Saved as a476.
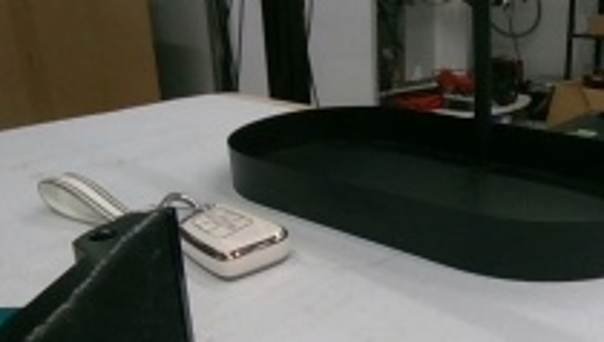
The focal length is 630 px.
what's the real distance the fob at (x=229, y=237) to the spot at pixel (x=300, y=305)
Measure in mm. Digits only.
59
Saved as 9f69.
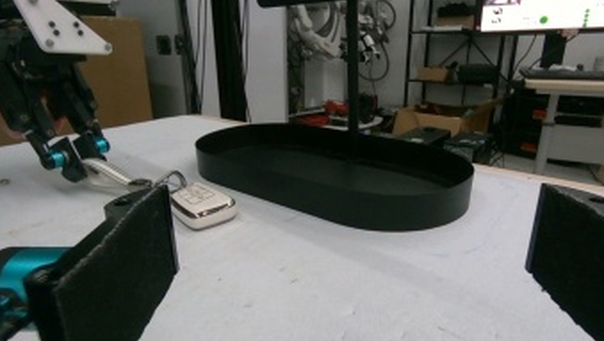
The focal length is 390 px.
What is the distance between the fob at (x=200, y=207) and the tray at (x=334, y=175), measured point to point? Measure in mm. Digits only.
157
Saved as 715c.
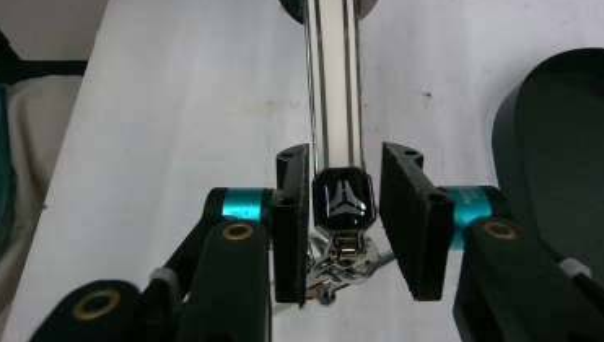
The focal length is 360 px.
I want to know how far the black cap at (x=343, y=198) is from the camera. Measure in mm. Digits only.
91
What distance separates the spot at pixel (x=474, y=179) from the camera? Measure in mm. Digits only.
243
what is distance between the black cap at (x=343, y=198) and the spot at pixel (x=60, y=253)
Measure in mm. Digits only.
205
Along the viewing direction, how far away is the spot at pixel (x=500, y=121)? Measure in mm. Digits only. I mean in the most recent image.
245
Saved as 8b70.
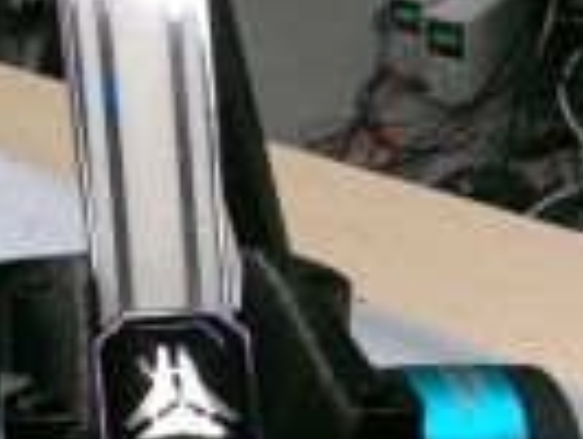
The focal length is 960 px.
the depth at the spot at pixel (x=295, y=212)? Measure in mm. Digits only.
408
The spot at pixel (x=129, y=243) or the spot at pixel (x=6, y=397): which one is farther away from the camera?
spot at pixel (x=129, y=243)
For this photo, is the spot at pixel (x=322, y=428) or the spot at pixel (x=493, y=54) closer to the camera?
spot at pixel (x=322, y=428)
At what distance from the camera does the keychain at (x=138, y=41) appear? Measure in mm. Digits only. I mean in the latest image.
98
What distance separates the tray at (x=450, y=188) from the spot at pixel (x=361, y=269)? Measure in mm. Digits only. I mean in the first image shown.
124
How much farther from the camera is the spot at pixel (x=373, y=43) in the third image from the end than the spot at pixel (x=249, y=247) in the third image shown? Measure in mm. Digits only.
3274
